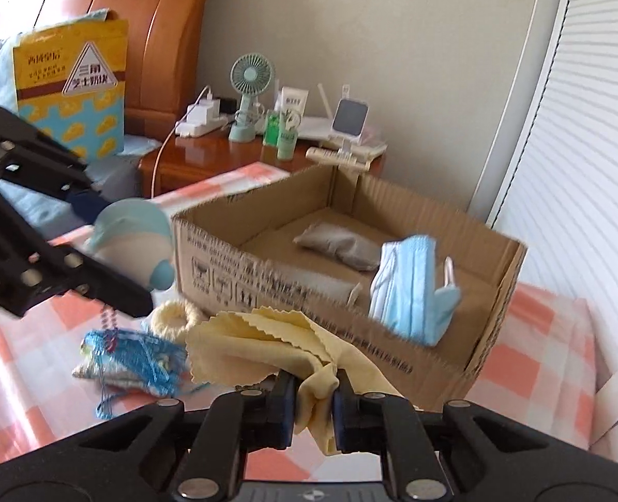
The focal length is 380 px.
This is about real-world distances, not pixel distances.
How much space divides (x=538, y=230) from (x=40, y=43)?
1070 mm

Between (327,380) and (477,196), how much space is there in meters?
1.02

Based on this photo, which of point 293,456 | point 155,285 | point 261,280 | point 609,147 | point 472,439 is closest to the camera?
point 472,439

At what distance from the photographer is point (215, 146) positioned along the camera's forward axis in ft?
2.76

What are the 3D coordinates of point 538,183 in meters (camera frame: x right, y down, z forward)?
(0.493, -0.157, 0.721)

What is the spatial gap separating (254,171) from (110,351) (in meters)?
0.41

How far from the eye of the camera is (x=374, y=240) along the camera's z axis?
0.45m

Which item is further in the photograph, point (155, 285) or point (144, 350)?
point (144, 350)

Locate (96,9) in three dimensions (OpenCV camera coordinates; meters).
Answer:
(-0.598, -0.707, 0.815)

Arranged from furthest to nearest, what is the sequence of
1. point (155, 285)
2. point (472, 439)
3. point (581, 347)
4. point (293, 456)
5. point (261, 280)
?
point (581, 347) → point (261, 280) → point (293, 456) → point (155, 285) → point (472, 439)

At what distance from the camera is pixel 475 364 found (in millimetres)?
208

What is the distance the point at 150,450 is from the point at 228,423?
0.02 metres

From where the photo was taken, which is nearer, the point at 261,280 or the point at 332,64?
the point at 261,280

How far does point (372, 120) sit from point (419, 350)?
89.9cm

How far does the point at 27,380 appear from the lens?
22.7 centimetres

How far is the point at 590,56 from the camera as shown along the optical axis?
1.717ft

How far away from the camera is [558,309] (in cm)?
40.7

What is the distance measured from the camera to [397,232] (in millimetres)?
465

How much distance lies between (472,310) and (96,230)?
339 millimetres

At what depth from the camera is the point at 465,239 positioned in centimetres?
41.7

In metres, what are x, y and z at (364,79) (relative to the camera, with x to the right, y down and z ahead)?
(0.144, -0.460, 0.950)

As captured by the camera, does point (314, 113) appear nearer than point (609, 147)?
No

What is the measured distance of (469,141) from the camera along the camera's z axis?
956 mm
